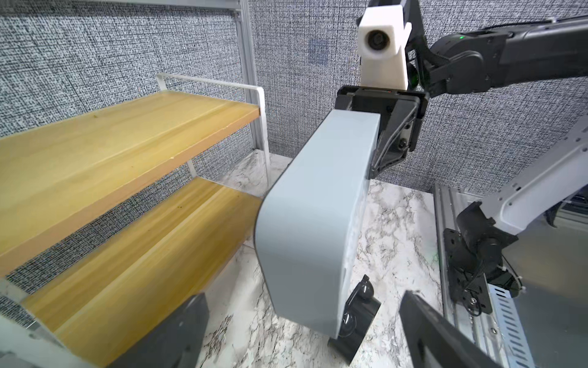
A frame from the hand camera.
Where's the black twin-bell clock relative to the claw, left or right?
Right.

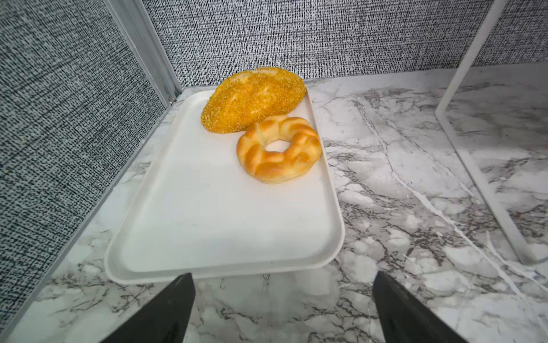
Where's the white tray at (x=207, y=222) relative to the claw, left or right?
Left.

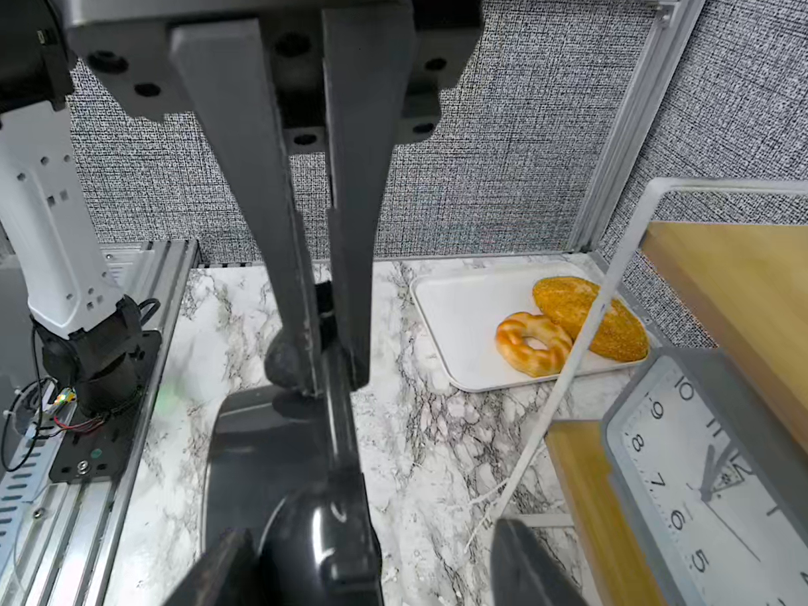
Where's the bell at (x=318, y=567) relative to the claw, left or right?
Left.

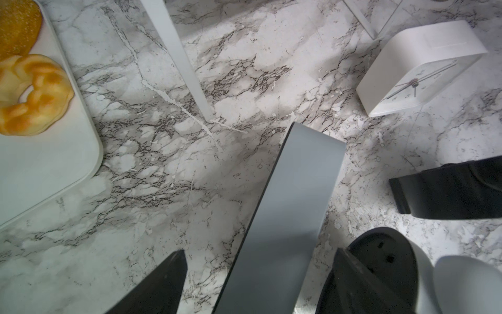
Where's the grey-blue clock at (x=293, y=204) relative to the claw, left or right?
Right.

